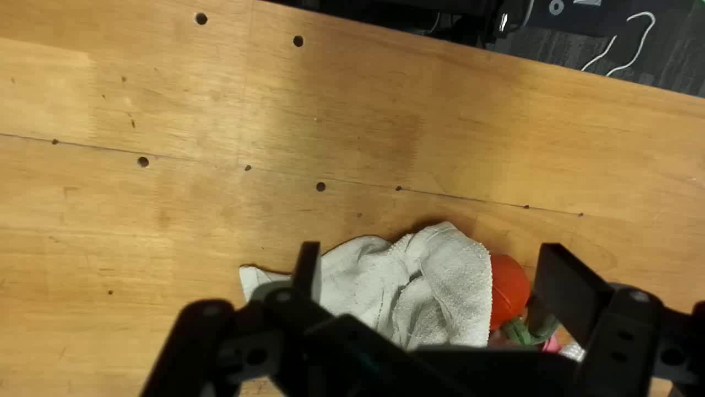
How far into the scene is point column 282, row 225, counting from the camera?
(a) 58.4 cm
(b) 39.9 cm
(b) 39.9 cm
The radish @ column 508, row 291 or point column 623, row 64: which one is nearer the camera?
(a) the radish @ column 508, row 291
(b) point column 623, row 64
(a) the radish @ column 508, row 291
What distance is point column 94, row 170 from the camera at?
(a) 35.8 cm
(b) 106.4 cm
(c) 61.7 cm
(a) 35.8 cm
